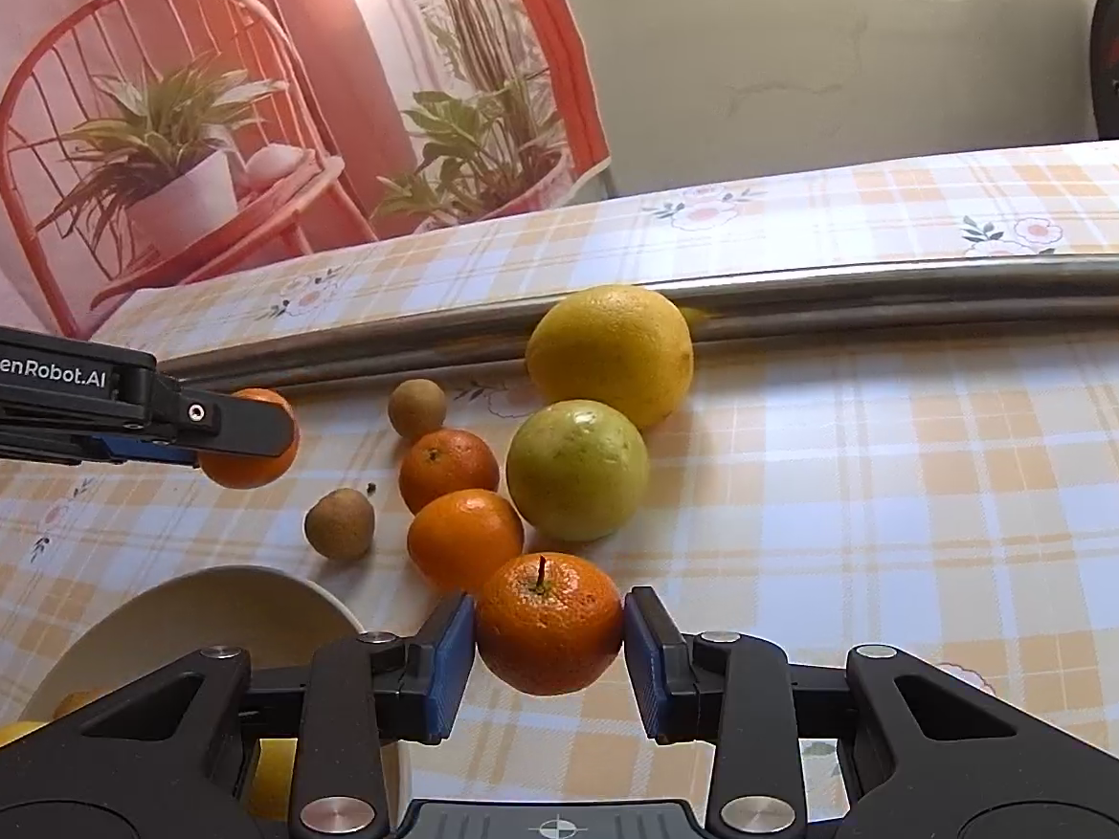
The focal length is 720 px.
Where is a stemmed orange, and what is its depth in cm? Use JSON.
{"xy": [549, 624], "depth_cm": 12.8}
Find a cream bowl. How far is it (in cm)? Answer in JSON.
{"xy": [200, 622], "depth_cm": 25.4}
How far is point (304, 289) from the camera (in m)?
0.490
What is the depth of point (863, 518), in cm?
21.7
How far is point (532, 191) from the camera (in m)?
1.121
